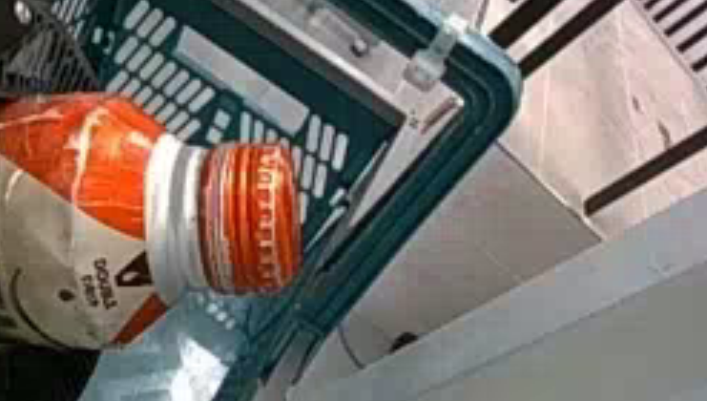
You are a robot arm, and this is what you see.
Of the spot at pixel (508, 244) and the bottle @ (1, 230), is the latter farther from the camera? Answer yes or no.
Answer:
No.
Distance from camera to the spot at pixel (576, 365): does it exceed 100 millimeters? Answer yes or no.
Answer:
Yes.
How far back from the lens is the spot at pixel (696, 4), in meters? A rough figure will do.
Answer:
3.12 meters or so.
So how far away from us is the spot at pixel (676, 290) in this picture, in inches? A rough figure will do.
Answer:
It's roughly 9 inches from the lens.
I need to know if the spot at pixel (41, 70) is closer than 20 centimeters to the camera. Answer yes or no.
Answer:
Yes.
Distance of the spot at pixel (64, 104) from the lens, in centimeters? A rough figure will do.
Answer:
Roughly 15 centimeters.
